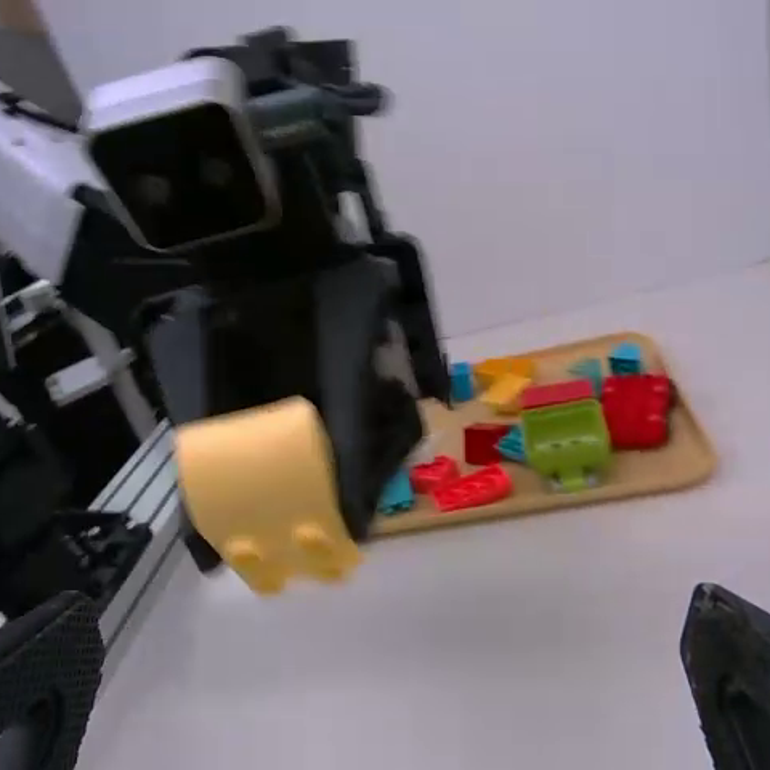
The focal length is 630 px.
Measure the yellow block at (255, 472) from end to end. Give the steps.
Actual span ≈ 4.2 cm
Opposite edges: (239, 411), (285, 581)
Span in pixels = sqrt((285 - 239)^2 + (581 - 411)^2) = 176 px
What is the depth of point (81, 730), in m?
0.090
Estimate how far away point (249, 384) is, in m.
0.211
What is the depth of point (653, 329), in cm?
69.9
